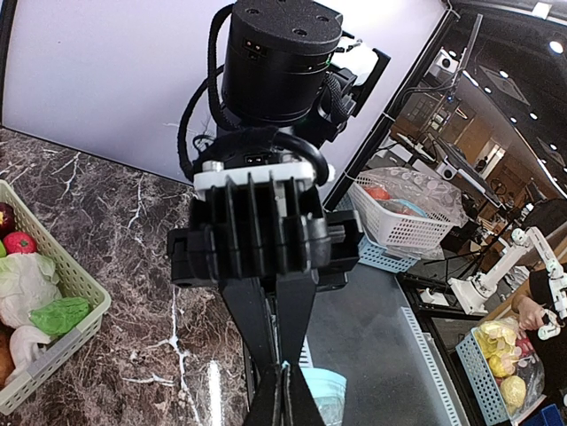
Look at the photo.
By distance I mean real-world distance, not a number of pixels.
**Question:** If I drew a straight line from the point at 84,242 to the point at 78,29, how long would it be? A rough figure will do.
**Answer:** 49 centimeters

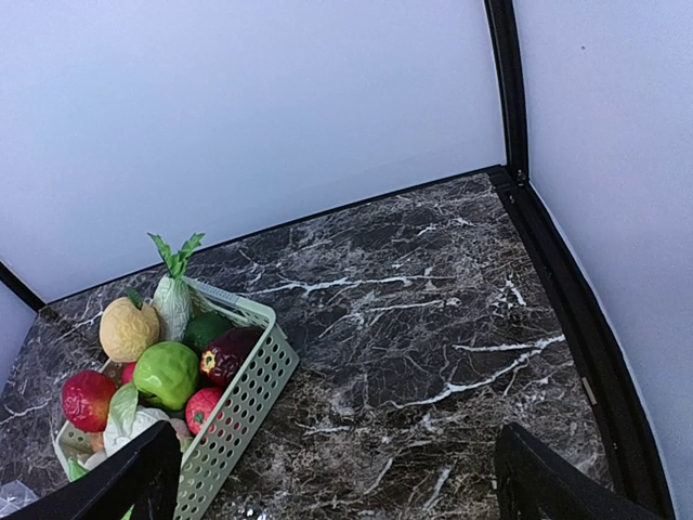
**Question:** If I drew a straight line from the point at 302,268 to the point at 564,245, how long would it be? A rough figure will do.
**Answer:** 35 centimeters

